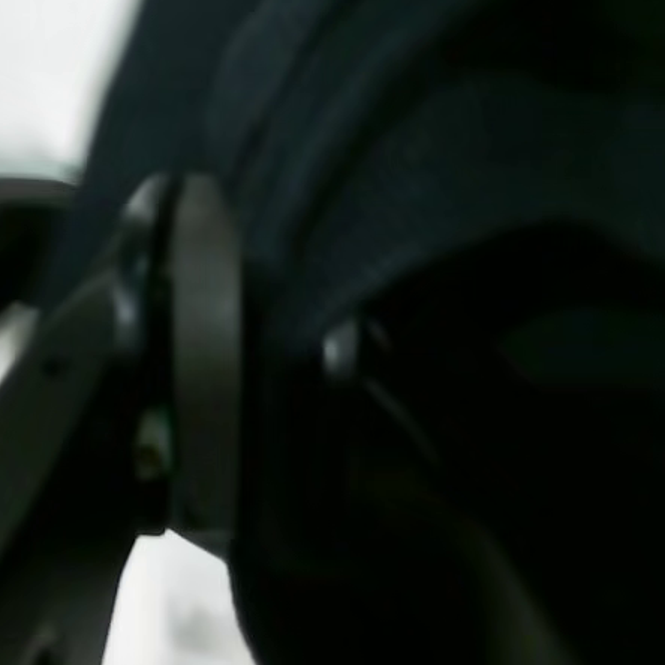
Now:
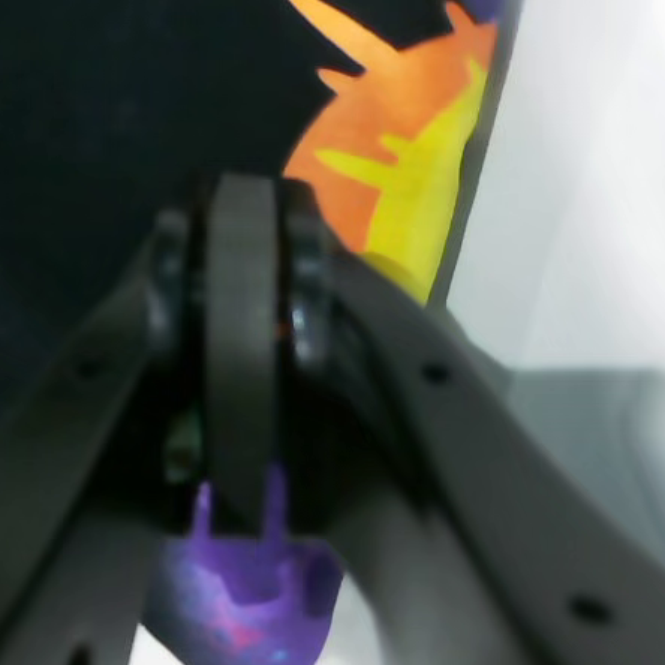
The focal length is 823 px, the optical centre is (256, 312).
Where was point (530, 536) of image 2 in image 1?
on the gripper
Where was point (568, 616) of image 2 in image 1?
on the gripper
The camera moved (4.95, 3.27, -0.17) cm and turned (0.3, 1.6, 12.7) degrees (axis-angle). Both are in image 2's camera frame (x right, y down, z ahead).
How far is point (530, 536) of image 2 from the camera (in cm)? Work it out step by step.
In image 1: it moves with the camera, so can't triangulate
Depth ≈ 6.4 cm
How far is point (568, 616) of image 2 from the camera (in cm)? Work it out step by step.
In image 1: it moves with the camera, so can't triangulate
Depth ≈ 5.7 cm
